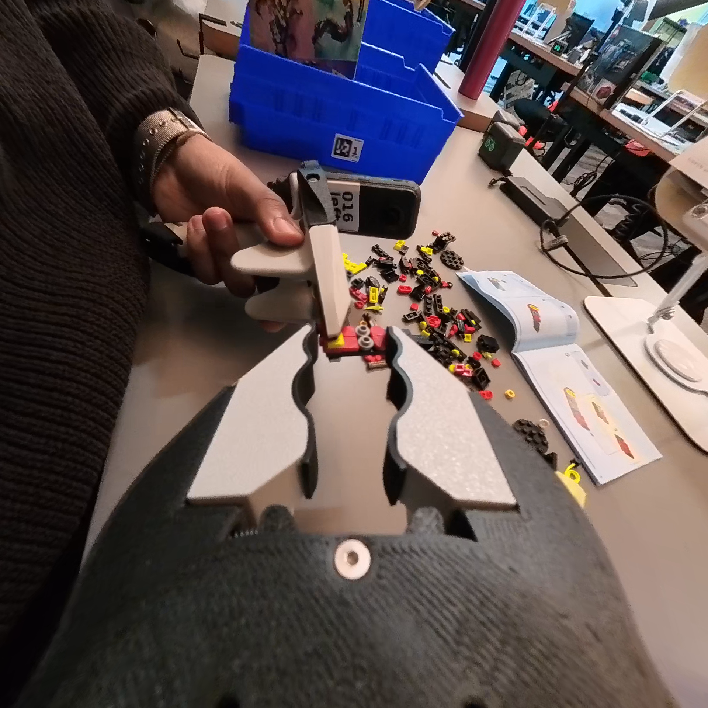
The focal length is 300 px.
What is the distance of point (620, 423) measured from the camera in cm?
30.0

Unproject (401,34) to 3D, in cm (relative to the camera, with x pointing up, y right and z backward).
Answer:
(69.6, 10.4, -64.7)

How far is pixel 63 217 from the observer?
0.170 meters

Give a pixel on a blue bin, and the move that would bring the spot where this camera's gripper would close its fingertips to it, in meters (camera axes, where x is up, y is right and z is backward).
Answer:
(336, 107), offset (0.290, -0.021, -0.214)

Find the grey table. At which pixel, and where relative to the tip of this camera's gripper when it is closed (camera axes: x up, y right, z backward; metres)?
(479, 198), offset (0.256, 0.219, -0.366)

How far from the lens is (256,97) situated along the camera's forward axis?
0.347 meters

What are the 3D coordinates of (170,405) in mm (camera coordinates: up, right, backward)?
(-34, -121, -196)

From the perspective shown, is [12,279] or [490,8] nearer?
[12,279]

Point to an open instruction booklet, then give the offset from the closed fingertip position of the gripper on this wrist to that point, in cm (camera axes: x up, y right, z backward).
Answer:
(555,364), offset (-2.6, 21.6, -16.6)

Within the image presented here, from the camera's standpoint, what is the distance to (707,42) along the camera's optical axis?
127.5 cm

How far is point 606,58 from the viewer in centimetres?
155.3

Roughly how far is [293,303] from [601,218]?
332.7 cm

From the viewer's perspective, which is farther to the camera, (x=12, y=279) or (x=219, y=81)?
(x=219, y=81)

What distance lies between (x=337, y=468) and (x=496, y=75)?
4.749 metres

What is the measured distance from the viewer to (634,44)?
1419 millimetres

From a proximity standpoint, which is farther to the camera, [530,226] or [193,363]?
[530,226]

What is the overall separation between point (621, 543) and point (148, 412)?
35.6 centimetres

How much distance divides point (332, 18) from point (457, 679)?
566 millimetres

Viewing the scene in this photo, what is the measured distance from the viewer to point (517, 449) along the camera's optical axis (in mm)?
74

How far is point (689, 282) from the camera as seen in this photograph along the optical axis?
1.183 feet
